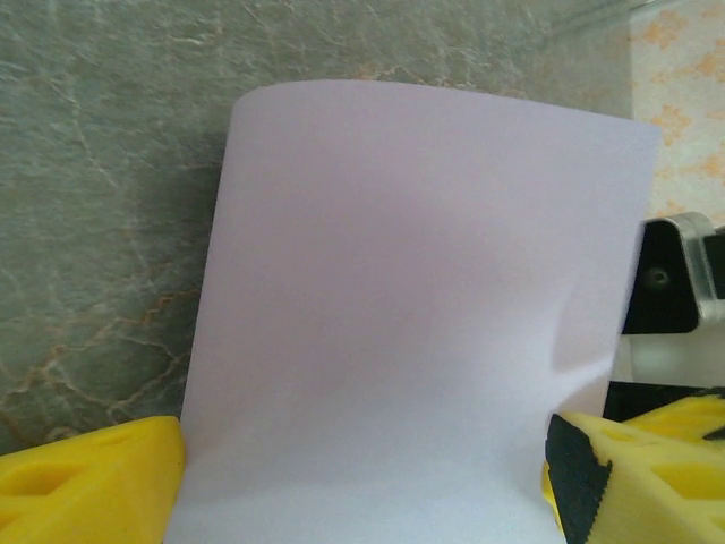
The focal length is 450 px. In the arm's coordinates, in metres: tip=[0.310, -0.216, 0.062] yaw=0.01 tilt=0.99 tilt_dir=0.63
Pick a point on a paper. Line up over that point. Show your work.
Paper: pixel (416, 282)
Spot straight below the gripper: (362, 438)
Gap right in the image ~ 0.001 m
Gap up in the image ~ 0.032 m
Image right, in the arm's axes = (cos(yaw), sin(yaw)) = (cos(0.01), sin(0.01)) = (1.000, 0.010)
Image up, in the arm's axes = (-sin(yaw), cos(yaw)) = (-0.010, 1.000)
Move = gap right * image right + gap up * image up = 0.001 * (1.000, 0.010) + 0.032 * (-0.010, 1.000) = (0.001, 0.032) m
New position = tip + move = (0.310, -0.216) + (0.001, 0.032) = (0.311, -0.184) m
Length of the move = sqrt(0.001**2 + 0.032**2) = 0.032 m
Lined up already (within 0.02 m)? 0.032 >= 0.02, so no
